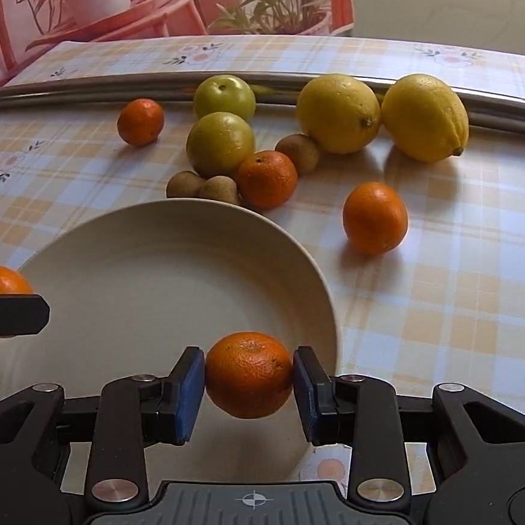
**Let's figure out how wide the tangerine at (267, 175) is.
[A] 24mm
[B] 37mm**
B

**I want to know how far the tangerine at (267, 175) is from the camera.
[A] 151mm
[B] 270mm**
B

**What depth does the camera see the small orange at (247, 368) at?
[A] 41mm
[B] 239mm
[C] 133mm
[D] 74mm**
C

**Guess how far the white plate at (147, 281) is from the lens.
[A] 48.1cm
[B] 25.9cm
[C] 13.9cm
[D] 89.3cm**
B

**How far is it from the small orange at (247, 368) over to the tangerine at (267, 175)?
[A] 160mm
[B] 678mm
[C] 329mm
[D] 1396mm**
A

